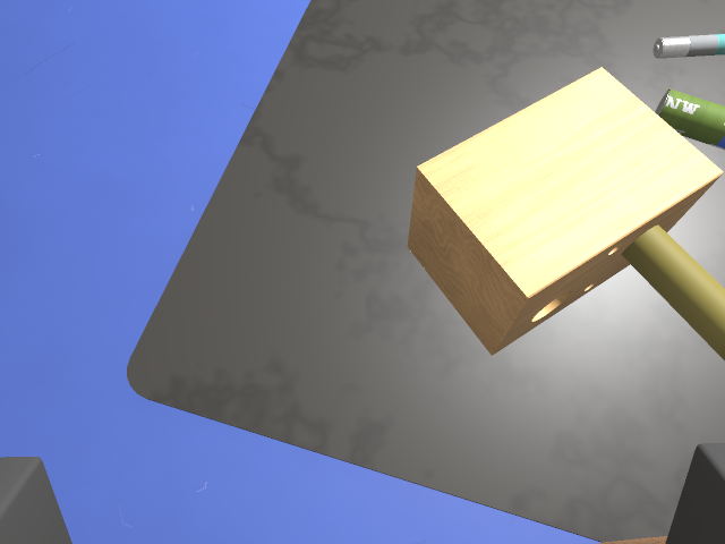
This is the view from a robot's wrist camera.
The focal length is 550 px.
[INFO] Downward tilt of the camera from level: 63 deg
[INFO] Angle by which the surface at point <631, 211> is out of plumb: 90 deg
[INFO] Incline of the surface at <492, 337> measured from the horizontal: 90 deg
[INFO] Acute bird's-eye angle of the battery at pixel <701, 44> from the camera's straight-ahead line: 88 deg
